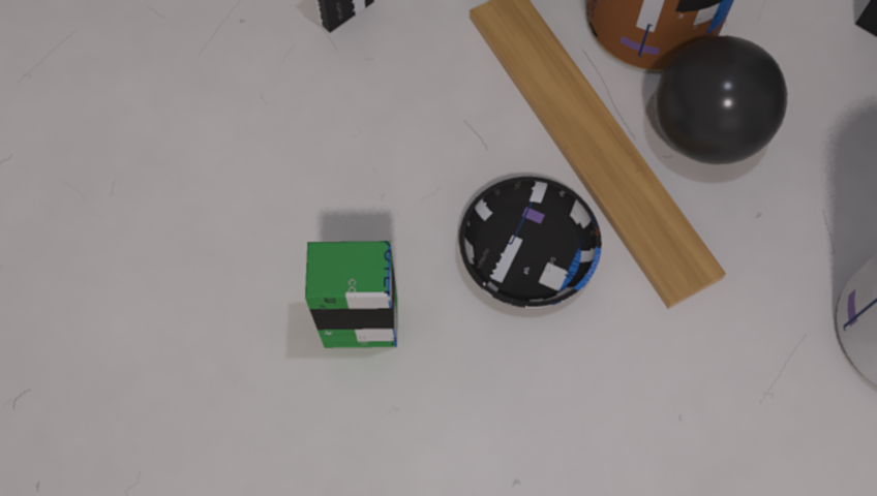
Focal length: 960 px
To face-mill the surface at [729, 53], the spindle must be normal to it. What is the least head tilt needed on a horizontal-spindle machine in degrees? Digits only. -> 76
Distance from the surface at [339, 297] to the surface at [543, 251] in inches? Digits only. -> 4.4
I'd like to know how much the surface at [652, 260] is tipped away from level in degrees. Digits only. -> 0
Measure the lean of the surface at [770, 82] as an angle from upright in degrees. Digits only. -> 55
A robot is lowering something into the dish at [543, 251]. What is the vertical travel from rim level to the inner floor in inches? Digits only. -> 0.4
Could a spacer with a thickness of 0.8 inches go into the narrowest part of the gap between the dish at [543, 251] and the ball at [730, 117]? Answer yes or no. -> yes
